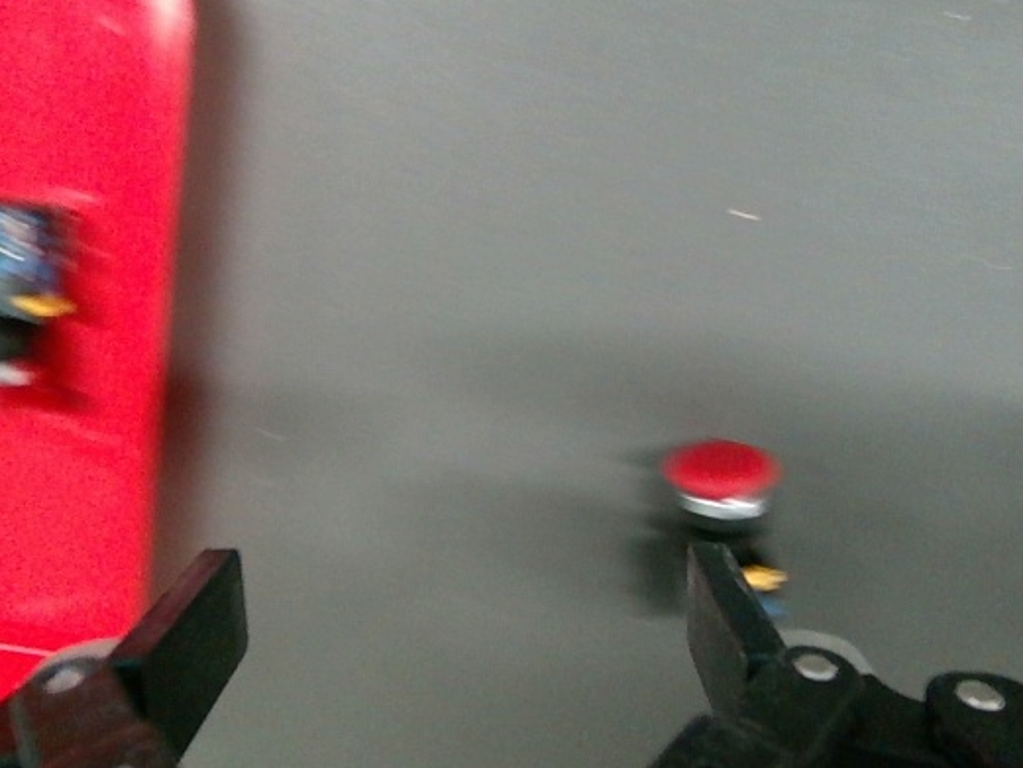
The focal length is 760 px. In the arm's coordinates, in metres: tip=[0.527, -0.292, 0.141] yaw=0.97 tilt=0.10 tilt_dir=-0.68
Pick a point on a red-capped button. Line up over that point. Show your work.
Red-capped button: pixel (709, 468)
Spot straight below the gripper: (494, 395)
Gap right in the picture ~ 0.084 m
Gap up in the picture ~ -0.024 m
Picture right, in the arm's axes = (cos(yaw), sin(yaw)) = (cos(0.97), sin(0.97)) = (0.565, 0.825)
Picture up, in the arm's axes = (-sin(yaw), cos(yaw)) = (-0.825, 0.565)
Move = gap right * picture right + gap up * picture up = 0.084 * (0.565, 0.825) + (-0.024) * (-0.825, 0.565) = (0.067, 0.056) m
Target = tip + move = (0.527, -0.292) + (0.067, 0.056) = (0.594, -0.236) m
Distance to move = sqrt(0.067**2 + 0.056**2) = 0.087 m
Already lined up (within 0.02 m)? 0.087 >= 0.02, so no
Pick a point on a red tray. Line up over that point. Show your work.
Red tray: pixel (36, 6)
Spot straight below the gripper: (494, 395)
Gap right in the picture ~ -0.165 m
Gap up in the picture ~ 0.152 m
Picture right, in the arm's axes = (cos(yaw), sin(yaw)) = (cos(0.97), sin(0.97)) = (0.565, 0.825)
Picture up, in the arm's axes = (-sin(yaw), cos(yaw)) = (-0.825, 0.565)
Move = gap right * picture right + gap up * picture up = -0.165 * (0.565, 0.825) + 0.152 * (-0.825, 0.565) = (-0.219, -0.050) m
Target = tip + move = (0.527, -0.292) + (-0.219, -0.050) = (0.308, -0.342) m
Distance to move = sqrt((-0.219)**2 + (-0.050)**2) = 0.225 m
Already lined up (within 0.02 m)? 0.225 >= 0.02, so no
